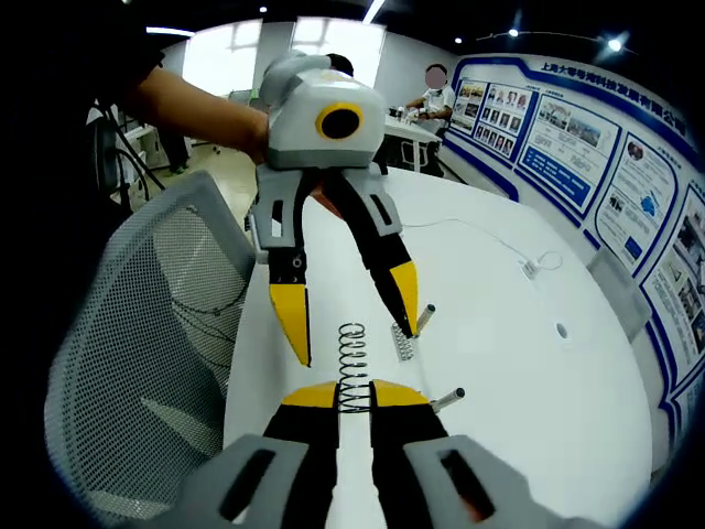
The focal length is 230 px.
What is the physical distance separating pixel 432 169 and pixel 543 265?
2321mm

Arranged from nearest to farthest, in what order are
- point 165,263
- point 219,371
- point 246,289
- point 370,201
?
point 370,201 → point 165,263 → point 219,371 → point 246,289

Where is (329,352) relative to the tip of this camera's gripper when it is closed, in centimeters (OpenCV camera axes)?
(-3.5, 3.1, 13.2)

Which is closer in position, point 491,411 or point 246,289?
point 491,411

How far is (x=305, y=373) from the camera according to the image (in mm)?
233

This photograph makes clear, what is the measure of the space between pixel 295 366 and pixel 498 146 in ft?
11.581

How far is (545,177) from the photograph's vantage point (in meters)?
1.734

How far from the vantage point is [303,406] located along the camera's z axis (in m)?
0.076

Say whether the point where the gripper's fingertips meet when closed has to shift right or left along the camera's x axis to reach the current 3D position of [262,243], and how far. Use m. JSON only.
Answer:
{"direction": "left", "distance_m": 0.059}

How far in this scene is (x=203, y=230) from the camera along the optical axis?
0.260 m

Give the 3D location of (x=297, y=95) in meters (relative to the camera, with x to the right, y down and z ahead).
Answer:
(-0.031, -0.094, 0.094)

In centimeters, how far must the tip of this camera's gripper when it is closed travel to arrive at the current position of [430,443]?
7.7

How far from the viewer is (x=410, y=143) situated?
6.962ft

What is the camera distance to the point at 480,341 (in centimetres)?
30.1

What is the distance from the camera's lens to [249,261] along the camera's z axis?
1.124 feet

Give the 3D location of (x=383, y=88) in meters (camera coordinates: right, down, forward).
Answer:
(0.519, -3.494, 3.376)

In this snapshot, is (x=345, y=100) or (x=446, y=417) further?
(x=446, y=417)

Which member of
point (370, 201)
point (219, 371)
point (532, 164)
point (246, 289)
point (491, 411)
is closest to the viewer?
point (370, 201)

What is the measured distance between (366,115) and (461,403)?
0.991ft

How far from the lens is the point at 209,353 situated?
244mm

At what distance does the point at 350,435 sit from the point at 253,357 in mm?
136

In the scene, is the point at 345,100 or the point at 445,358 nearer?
the point at 345,100

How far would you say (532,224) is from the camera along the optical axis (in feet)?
2.463

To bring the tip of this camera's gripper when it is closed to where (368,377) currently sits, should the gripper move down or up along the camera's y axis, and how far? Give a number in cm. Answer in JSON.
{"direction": "down", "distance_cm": 5.6}

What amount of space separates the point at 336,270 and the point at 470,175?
374.4 centimetres

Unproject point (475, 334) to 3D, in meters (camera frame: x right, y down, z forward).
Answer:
(0.179, 0.094, 0.309)

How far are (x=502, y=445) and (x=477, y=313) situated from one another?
217 millimetres
